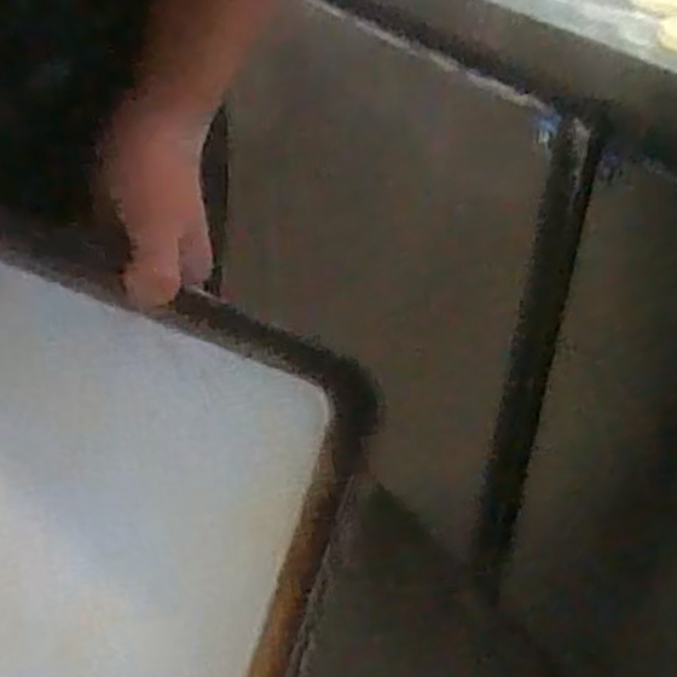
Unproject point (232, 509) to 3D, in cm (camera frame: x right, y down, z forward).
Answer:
(-6.4, 10.4, 53.7)

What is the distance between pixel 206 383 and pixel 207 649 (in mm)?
158

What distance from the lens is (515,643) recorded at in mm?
1047

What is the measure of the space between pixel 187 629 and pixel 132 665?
3.7 centimetres

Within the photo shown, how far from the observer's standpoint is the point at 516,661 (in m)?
1.035

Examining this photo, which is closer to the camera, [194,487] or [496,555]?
[194,487]

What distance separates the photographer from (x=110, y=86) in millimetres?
492

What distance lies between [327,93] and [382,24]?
124 millimetres

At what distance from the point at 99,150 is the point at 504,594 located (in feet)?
2.585

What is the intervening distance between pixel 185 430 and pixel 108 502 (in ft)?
0.199

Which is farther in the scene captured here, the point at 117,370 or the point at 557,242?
the point at 557,242

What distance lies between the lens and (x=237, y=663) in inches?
20.41

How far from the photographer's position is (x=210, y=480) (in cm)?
53.9

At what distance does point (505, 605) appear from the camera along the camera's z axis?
1071 millimetres

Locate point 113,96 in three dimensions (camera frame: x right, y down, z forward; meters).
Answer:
(-0.116, -0.124, 0.493)

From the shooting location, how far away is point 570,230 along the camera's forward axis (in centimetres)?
88.3

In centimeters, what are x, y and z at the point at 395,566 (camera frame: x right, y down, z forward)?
(7.2, 28.7, 109.2)

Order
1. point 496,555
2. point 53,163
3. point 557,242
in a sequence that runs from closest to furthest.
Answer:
point 53,163 → point 557,242 → point 496,555

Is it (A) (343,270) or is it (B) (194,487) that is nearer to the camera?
(B) (194,487)

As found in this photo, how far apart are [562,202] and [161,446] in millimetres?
512

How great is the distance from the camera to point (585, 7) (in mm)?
889

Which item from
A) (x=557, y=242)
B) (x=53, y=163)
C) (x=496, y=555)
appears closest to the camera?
(x=53, y=163)

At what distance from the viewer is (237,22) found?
50.8cm
